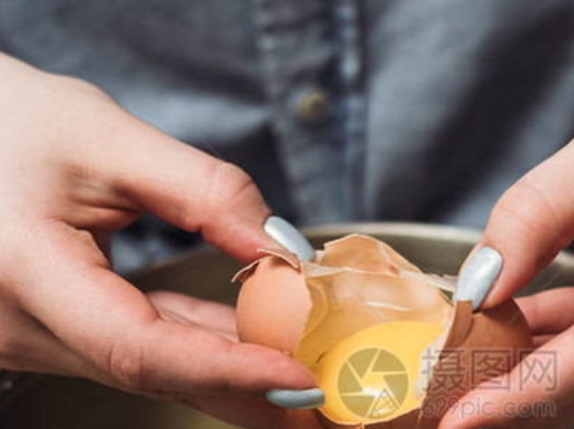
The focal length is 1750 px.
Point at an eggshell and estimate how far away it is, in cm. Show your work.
Pixel: (356, 254)
Edges: (239, 277), (510, 368)
Size in pixels = √((510 - 239)² + (368 - 277)²) = 286 px
True size ≈ 6.7 cm
Depth = focal length · true size / size in pixels = 1750 · 6.7 / 286 = 41.0 cm
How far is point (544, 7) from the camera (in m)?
0.514
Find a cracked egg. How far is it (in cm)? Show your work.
Pixel: (376, 334)
Edges: (242, 288), (501, 374)
Size in pixels = √((501 - 242)² + (374 - 288)²) = 273 px
True size ≈ 6.6 cm
Depth = focal length · true size / size in pixels = 1750 · 6.6 / 273 = 42.3 cm
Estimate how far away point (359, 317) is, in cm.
43.6
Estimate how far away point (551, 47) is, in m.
0.523
